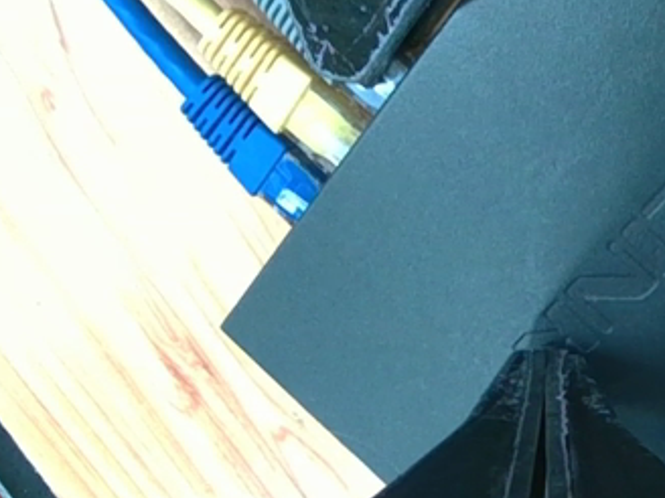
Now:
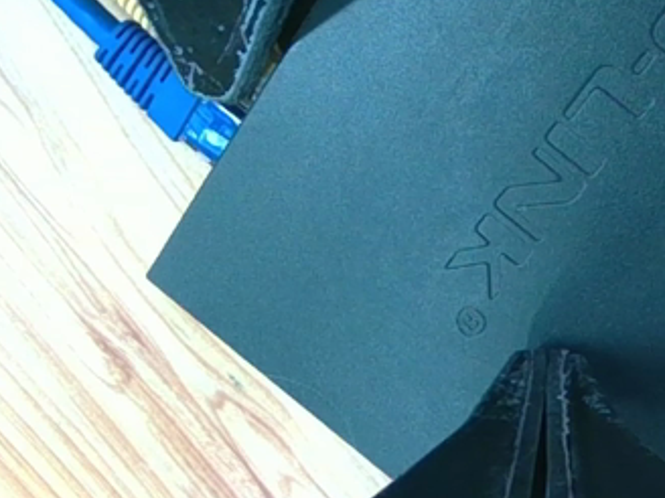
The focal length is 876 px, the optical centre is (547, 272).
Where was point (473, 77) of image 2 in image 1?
[554, 170]
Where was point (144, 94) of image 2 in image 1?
[227, 148]
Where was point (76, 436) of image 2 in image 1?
[144, 452]
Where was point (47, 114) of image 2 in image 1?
[132, 148]
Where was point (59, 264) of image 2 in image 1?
[137, 291]
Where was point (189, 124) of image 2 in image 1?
[268, 181]
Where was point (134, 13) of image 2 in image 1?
[222, 69]
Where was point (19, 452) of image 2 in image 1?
[90, 462]
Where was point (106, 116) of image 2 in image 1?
[188, 155]
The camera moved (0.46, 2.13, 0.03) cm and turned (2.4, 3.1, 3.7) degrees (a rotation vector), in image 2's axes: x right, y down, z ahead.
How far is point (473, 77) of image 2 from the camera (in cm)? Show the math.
Same point in image 1: (554, 170)
Lens distortion: small
With the camera's turn undone = (554, 170) rotated by (-2.4, -3.1, -3.7) degrees = (501, 208)
Disparity in y = 208 - 77 = 131 px
Pixels from centre = 208 - 272 = -64 px
Depth = (focal length * move down - pixels from centre * move ahead) / disparity = (876 * 2.13 - (-64) * 0.03) / 131 = (1865.88 - (-1.92)) / 131 = 1867.8 / 131 = 14.3 cm
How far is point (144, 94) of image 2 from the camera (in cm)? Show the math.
Same point in image 1: (227, 148)
Lens distortion: small
With the camera's turn undone = (227, 148) rotated by (-2.4, -3.1, -3.7) degrees = (167, 206)
Disparity in y = 206 - 94 = 112 px
Pixels from centre = 206 - 272 = -66 px
Depth = (focal length * move down - pixels from centre * move ahead) / disparity = (876 * 2.13 - (-66) * 0.03) / 112 = (1865.88 - (-1.98)) / 112 = 1867.86 / 112 = 16.7 cm
